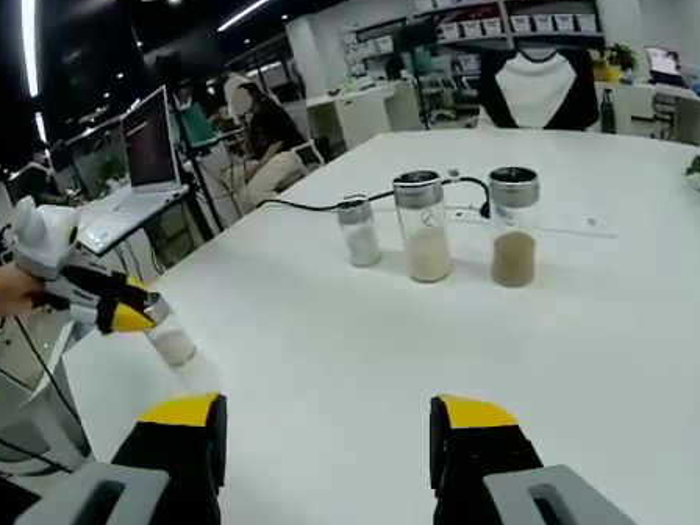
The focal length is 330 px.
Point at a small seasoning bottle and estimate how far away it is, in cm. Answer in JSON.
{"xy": [357, 224], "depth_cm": 41.1}
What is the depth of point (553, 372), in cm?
21.8
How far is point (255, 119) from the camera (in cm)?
224.0
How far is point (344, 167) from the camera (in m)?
0.883
